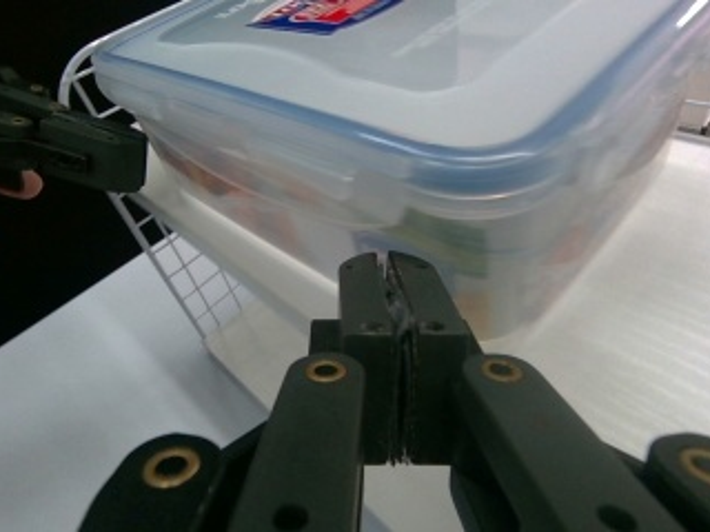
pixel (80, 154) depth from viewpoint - 20.8 cm
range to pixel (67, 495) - 35.0 cm
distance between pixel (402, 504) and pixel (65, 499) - 25.1 cm
